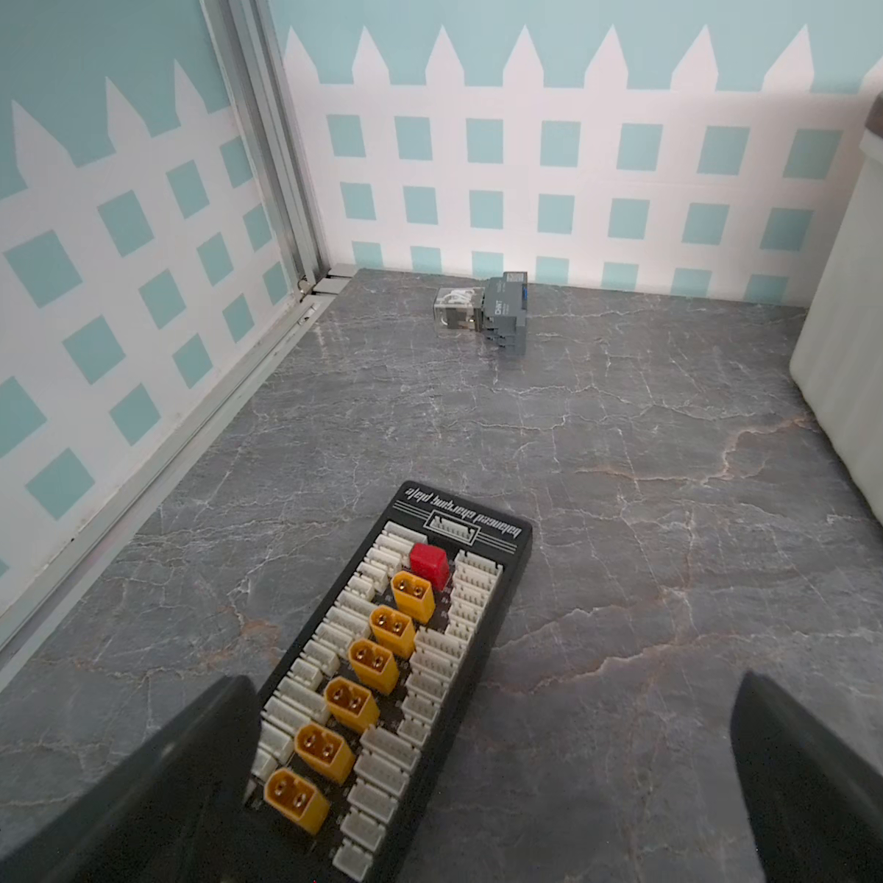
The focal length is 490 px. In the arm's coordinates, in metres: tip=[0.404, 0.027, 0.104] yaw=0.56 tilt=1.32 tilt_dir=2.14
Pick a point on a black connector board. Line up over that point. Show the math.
Black connector board: at (483, 538)
Going straight down, the gripper lands at: (491, 838)
Gap right in the image ≈ -0.003 m
Gap up in the image ≈ 0.095 m
Image right, in the arm's axes = (cos(yaw), sin(yaw)) = (cos(0.56), sin(0.56)) = (0.847, 0.531)
Image up, in the arm's axes = (-sin(yaw), cos(yaw)) = (-0.531, 0.847)
Move = gap right × image right + gap up × image up = -0.003 × (0.847, 0.531) + 0.095 × (-0.531, 0.847) = (-0.053, 0.079) m
New position = tip + move = (0.404, 0.027) + (-0.053, 0.079) = (0.351, 0.106) m
Length of the move = √((-0.053)² + 0.079²) = 0.095 m
Lined up already (within 0.02 m)? 0.095 ≥ 0.02, so no
